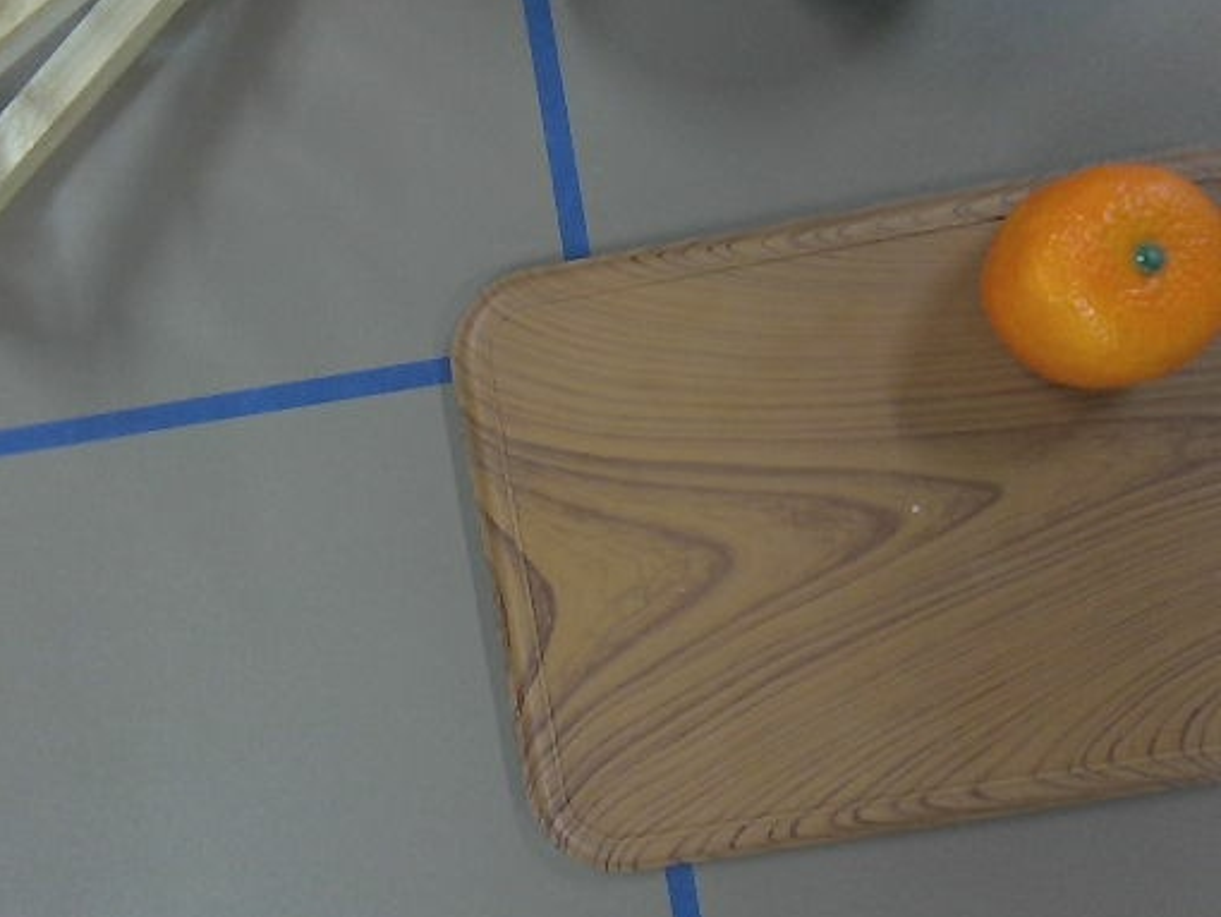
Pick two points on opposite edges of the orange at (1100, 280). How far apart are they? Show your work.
True span ~ 7.1 cm
Edge pixels: (1100, 166), (1100, 389)
Apparent span = 389 - 166 = 223 px
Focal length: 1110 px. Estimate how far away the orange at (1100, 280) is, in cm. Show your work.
Depth = focal length * true span / apparent span = 1110 * 7.1 / 223 = 35.3 cm
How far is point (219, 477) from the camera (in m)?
0.42
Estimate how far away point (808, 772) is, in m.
0.38
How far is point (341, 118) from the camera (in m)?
0.42
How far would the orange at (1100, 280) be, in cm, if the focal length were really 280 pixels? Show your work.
Depth = focal length * true span / apparent span = 280 * 7.1 / 223 = 8.9 cm
